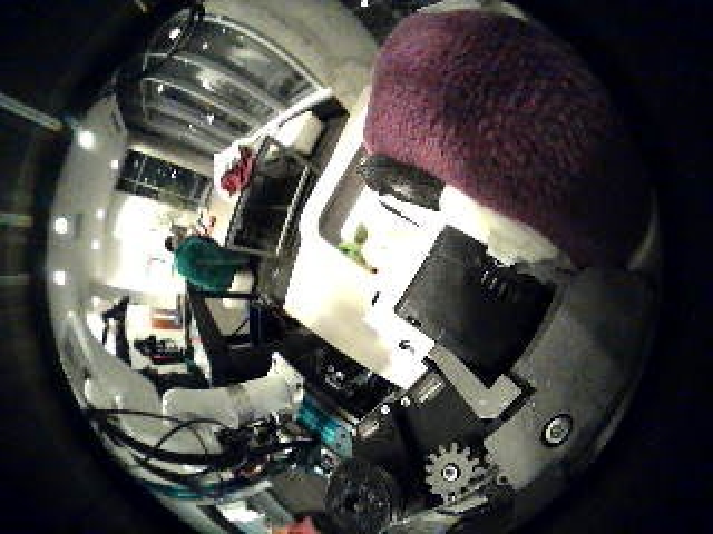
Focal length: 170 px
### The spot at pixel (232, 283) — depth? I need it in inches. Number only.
64.3

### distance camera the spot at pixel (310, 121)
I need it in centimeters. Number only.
143.8

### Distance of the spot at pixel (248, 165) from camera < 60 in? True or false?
True

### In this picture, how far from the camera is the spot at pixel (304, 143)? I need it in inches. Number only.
59.7

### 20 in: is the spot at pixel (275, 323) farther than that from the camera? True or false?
True

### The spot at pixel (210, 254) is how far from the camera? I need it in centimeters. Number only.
135.9

